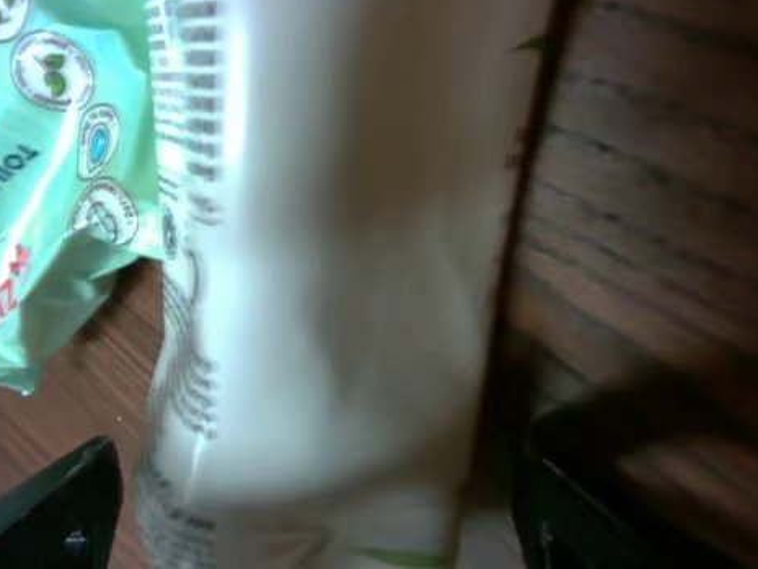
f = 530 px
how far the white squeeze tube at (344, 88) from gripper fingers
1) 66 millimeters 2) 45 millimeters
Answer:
1) 66 millimeters
